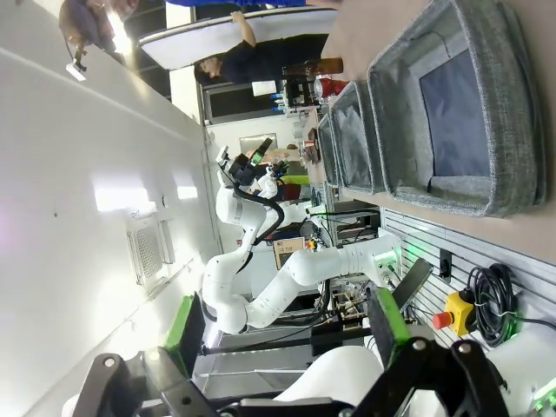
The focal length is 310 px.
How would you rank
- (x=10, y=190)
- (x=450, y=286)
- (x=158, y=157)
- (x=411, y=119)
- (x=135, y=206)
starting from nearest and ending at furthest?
(x=411, y=119), (x=450, y=286), (x=10, y=190), (x=135, y=206), (x=158, y=157)

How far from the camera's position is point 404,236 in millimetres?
998

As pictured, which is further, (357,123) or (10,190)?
(10,190)

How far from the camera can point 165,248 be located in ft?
11.815

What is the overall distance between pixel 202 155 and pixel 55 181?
14.333 feet

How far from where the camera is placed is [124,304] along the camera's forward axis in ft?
8.094

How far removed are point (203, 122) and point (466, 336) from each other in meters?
5.885

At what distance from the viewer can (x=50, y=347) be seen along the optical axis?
1433mm

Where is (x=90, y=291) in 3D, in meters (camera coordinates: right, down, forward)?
(-1.403, 0.570, 2.016)

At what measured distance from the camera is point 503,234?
318 mm

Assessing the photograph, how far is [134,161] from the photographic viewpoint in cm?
312.1

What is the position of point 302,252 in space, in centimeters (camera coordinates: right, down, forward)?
(8.5, 13.1, 109.9)

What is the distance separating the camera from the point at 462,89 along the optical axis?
336mm

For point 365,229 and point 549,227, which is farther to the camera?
point 365,229

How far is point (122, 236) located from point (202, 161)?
3546 mm

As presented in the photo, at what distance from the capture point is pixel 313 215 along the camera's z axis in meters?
2.566

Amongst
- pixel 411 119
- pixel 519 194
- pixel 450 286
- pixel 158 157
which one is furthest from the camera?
pixel 158 157

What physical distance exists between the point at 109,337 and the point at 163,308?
110.9 cm

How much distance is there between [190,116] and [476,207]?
227.93 inches

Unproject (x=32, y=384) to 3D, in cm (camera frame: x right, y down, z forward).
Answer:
(-136.6, 93.9, 116.6)

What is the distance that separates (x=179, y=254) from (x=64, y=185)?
7.523ft

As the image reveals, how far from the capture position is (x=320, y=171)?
2.624 meters

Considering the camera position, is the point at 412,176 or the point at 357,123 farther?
the point at 357,123
